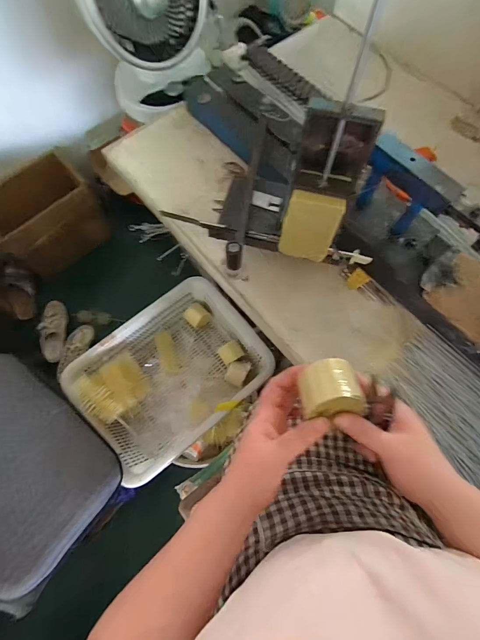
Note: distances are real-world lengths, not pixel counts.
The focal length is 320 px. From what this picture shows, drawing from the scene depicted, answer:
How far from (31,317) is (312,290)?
1.231m

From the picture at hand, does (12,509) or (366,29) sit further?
(366,29)

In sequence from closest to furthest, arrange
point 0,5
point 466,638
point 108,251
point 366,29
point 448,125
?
1. point 466,638
2. point 448,125
3. point 366,29
4. point 0,5
5. point 108,251

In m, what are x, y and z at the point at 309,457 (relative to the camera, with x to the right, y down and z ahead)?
(0.102, 0.201, 0.467)

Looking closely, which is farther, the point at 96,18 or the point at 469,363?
the point at 96,18

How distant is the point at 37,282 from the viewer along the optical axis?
4.419 feet

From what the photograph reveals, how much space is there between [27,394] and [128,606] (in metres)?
0.484

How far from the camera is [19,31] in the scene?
927mm

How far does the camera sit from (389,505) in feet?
1.350

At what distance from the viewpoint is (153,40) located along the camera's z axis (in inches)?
23.90

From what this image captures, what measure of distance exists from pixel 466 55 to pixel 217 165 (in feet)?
1.556

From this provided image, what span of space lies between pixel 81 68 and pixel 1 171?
17.68 inches

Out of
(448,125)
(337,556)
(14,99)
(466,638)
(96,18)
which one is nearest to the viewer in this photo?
(466,638)

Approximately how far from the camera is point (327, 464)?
469mm

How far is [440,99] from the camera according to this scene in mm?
586

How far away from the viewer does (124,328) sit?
2.476 feet

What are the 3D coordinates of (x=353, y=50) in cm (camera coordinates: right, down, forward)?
(24.5, -58.4, 69.1)

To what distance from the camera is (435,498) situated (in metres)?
0.278

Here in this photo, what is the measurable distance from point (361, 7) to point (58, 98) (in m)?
0.981

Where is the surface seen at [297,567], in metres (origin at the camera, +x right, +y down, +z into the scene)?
(0.046, 0.198, 0.255)

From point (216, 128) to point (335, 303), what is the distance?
0.392 m

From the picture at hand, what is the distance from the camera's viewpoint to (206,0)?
1.850 feet

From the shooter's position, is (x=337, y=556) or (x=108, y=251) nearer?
(x=337, y=556)
